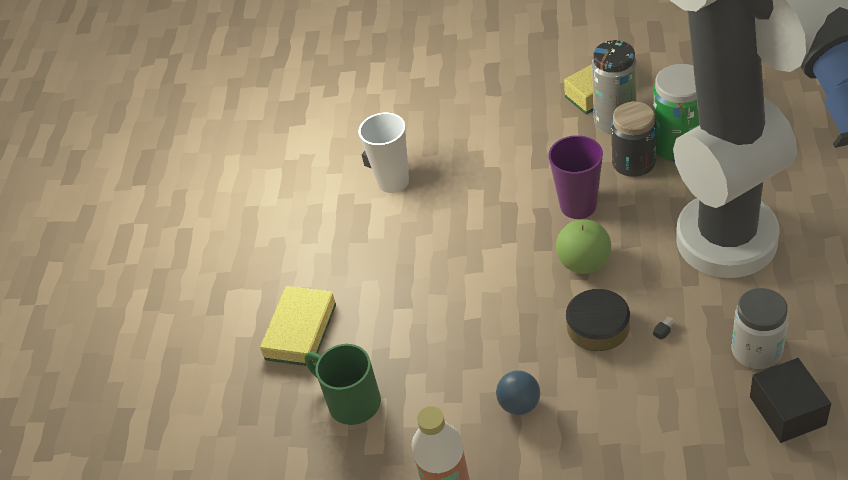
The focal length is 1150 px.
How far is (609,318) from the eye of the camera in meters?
1.530

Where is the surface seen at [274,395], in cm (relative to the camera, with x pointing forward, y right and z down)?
(156.4, -20.3, 21.1)

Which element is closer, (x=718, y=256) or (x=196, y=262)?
(x=718, y=256)

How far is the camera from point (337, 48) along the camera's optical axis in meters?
2.046

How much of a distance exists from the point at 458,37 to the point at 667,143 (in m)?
0.475

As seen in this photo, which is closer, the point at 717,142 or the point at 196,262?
the point at 717,142

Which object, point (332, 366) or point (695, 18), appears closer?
point (695, 18)

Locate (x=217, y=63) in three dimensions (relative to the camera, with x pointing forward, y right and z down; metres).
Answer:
(2.065, -0.369, -0.316)

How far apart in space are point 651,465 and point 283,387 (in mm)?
501

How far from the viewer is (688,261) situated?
1.609 m

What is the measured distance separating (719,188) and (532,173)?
37.6 cm

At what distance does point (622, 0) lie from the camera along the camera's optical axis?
2.027 m

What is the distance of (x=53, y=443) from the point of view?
1561mm

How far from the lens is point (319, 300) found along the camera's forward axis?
1625 millimetres

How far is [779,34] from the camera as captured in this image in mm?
1330

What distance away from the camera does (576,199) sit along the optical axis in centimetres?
166.2

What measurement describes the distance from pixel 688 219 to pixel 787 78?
0.375 meters

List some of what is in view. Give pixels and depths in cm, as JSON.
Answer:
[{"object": "can", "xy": [598, 319], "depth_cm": 153.1}, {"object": "cup", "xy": [576, 185], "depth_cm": 163.6}]
